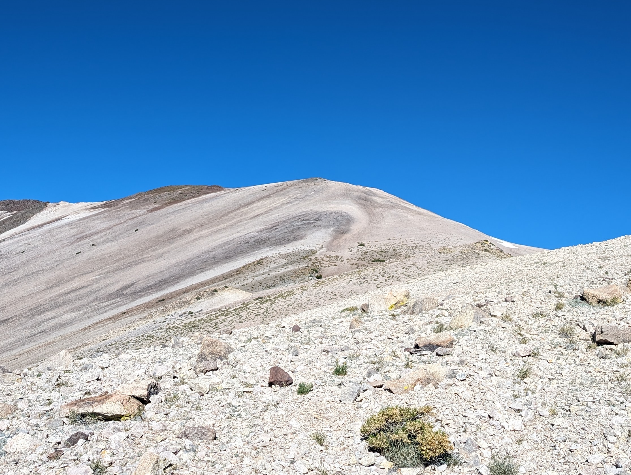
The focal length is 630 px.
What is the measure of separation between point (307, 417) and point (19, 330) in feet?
115

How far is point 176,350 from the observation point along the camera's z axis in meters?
21.2

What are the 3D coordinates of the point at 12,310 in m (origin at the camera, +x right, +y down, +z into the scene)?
(-24.29, 5.85, 49.99)

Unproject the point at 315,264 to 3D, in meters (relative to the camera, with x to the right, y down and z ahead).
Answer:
(-0.08, 1.84, 44.28)

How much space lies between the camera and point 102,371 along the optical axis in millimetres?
18947

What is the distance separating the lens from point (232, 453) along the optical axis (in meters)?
13.2

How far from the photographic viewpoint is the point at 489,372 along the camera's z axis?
52.4 feet

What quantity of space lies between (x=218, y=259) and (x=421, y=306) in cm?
3156

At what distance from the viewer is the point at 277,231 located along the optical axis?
5653 centimetres

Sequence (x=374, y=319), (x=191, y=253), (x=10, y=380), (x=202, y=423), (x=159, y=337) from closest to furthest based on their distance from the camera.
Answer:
(x=202, y=423) → (x=10, y=380) → (x=374, y=319) → (x=159, y=337) → (x=191, y=253)

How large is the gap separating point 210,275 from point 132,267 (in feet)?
40.2

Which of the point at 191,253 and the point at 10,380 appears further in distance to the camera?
the point at 191,253

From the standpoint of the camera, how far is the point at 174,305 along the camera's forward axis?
3857 centimetres

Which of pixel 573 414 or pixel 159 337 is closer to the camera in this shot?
pixel 573 414

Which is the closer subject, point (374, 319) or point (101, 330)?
point (374, 319)

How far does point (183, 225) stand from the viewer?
69.2 meters

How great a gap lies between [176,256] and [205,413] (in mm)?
42328

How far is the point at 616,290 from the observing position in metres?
20.2

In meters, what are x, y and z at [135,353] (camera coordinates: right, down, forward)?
(-6.11, 3.88, 21.53)

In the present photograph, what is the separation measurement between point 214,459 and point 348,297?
18.8 meters

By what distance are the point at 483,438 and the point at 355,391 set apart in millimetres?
3527

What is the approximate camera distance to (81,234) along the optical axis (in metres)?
77.6

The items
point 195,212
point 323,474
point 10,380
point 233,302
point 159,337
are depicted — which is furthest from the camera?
point 195,212
